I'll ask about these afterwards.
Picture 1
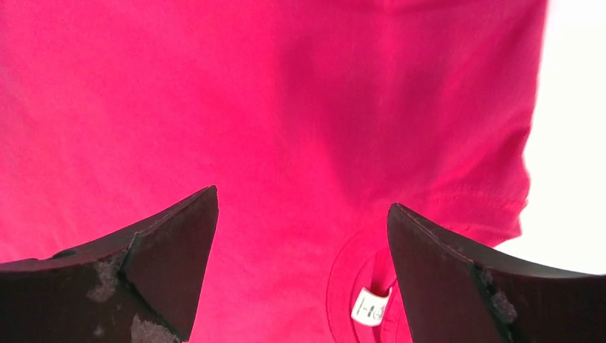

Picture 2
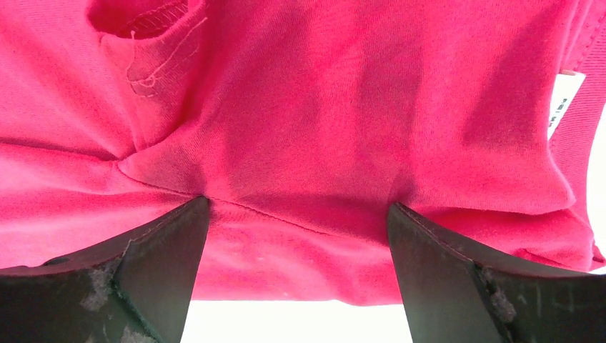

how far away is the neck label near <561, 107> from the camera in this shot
4.6 inches.
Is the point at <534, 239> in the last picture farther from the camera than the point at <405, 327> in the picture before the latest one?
No.
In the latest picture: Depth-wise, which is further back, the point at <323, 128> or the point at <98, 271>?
The point at <323, 128>.
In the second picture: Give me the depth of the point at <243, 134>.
4.9 inches.
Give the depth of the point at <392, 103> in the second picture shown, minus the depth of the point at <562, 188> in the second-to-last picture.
-1.9 inches.
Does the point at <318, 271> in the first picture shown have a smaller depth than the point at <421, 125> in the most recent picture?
No.
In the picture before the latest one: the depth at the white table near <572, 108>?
6.1 inches.
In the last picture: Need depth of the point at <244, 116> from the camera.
4.8 inches.
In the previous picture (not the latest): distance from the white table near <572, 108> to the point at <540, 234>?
2.9 inches.
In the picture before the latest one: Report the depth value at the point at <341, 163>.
7.9 inches.
